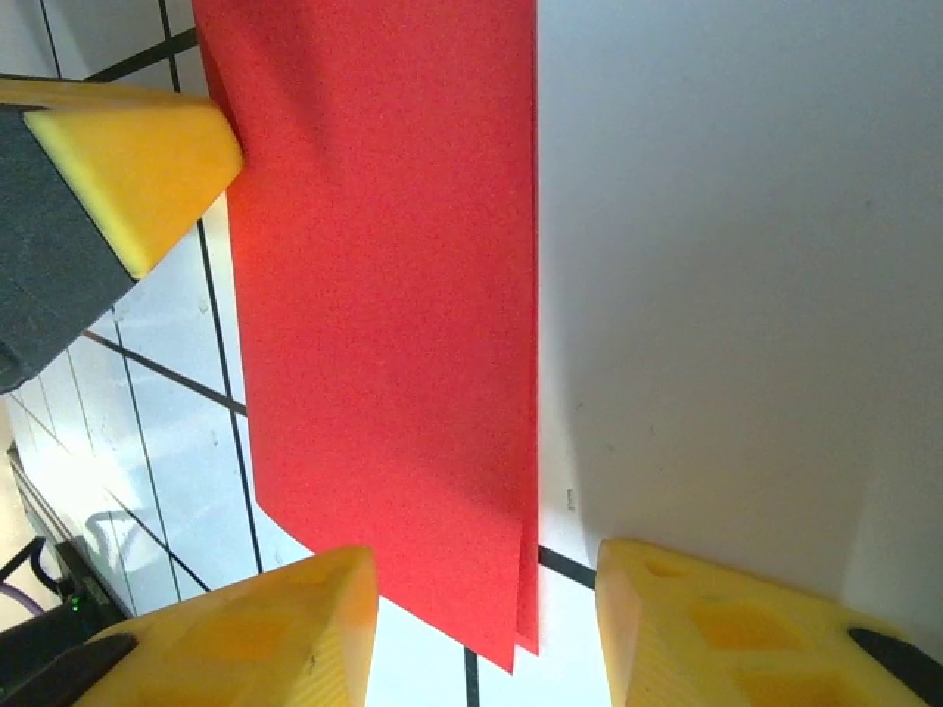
Along the gripper's pointing direction, the red paper sheet at 385,236 lies ahead of the fingertips by 4.2 centimetres.
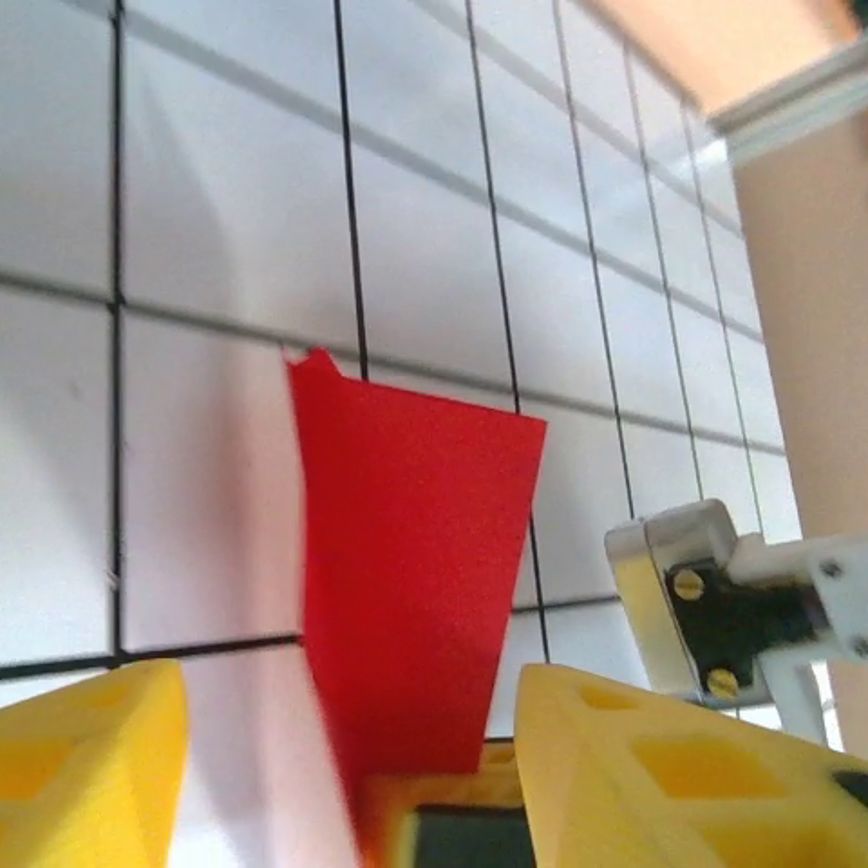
Along the gripper's pointing direction, the red paper at 420,480 lies ahead of the fingertips by 8.7 centimetres.
